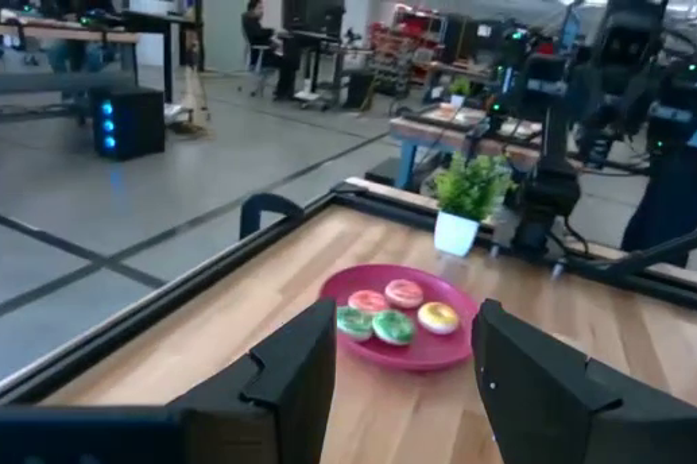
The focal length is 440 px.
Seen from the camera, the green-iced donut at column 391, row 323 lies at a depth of 48.3 cm.
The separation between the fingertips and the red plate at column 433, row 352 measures 39.0 cm.
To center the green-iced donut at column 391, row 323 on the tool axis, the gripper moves 0.9 cm to the right and 18.8 cm down.
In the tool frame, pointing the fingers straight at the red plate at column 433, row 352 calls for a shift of 5.5 cm to the right and 21.9 cm down.
